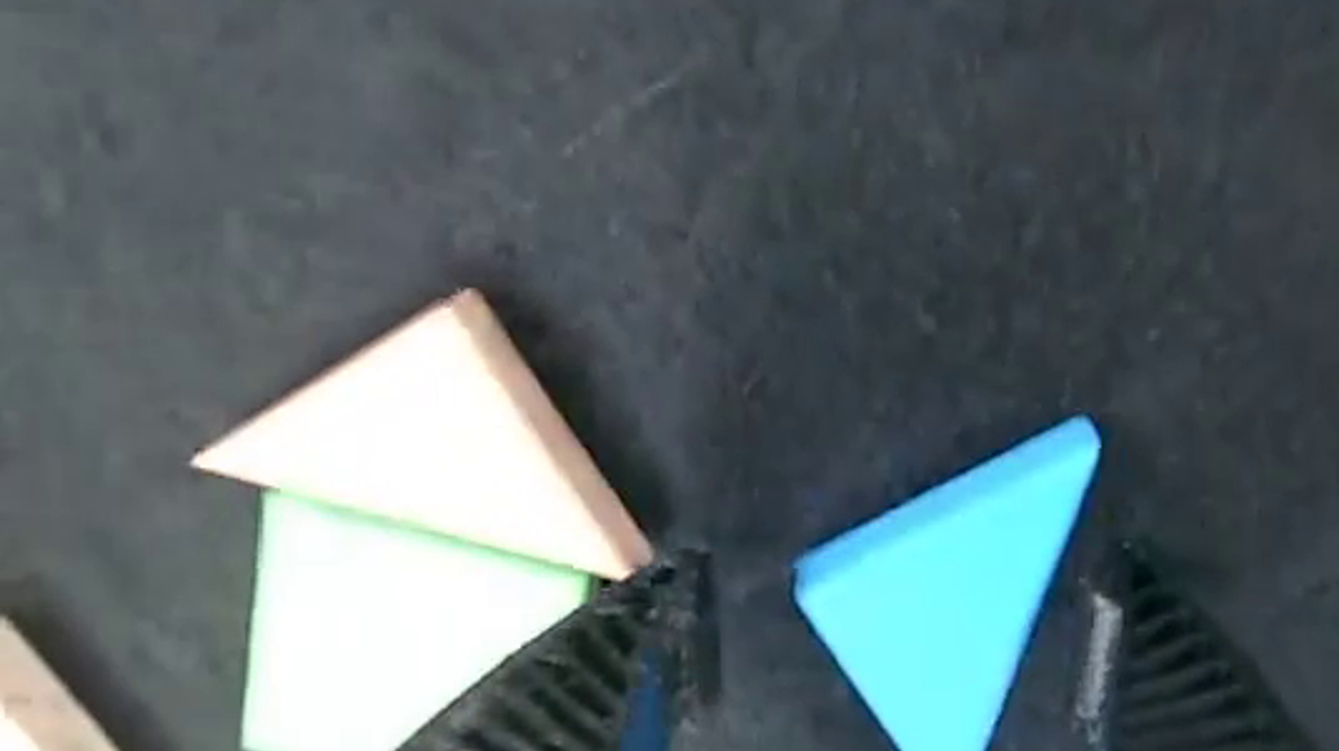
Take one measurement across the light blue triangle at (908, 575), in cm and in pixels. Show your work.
Physical size ≈ 2.3 cm
Edges: (827, 543), (1032, 624)
Size in the image = √((1032 - 827)² + (624 - 543)²) = 220 px
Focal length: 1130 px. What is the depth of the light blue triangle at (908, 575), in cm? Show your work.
Depth = focal length · physical size / size in the image = 1130 · 2.3 / 220 = 11.8 cm
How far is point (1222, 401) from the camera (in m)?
0.115
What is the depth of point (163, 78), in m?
0.112
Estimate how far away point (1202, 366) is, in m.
0.114
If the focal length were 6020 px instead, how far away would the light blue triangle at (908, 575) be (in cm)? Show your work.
Depth = focal length · physical size / size in the image = 6020 · 2.3 / 220 = 62.9 cm
